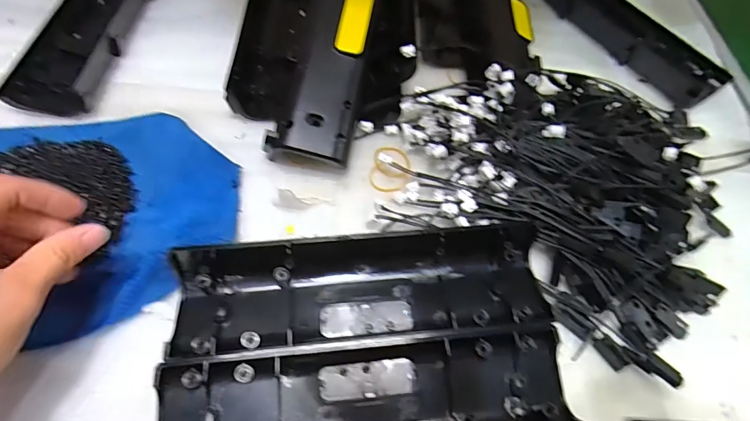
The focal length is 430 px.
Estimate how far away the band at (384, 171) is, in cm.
35.5
